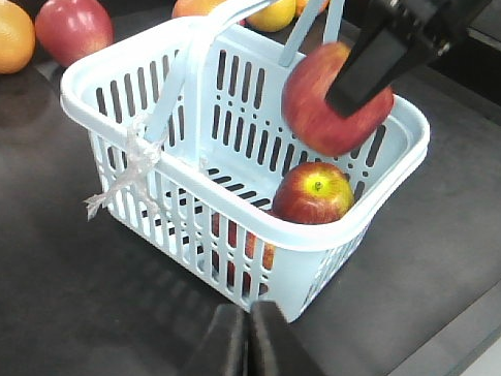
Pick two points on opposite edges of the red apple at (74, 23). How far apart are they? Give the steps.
Actual size ≈ 9.0 cm
Edge pixels: (39, 41), (103, 9)
Size in pixels = √((103 − 39)² + (41 − 9)²) = 72 px
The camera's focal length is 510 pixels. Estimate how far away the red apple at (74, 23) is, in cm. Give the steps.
Depth = focal length × actual size / size in pixels = 510 × 9.0 / 72 = 63.8 cm
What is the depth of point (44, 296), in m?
0.442
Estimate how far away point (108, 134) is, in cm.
38.0
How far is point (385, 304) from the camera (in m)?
0.464
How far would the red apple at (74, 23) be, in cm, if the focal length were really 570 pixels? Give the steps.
Depth = focal length × actual size / size in pixels = 570 × 9.0 / 72 = 71.2 cm
